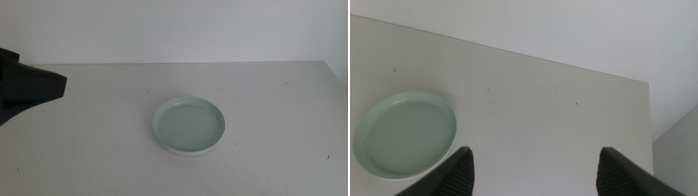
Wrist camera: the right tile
Report fingertip-to-mint bowl at (405, 135) range. About 44.4 centimetres straight-line.
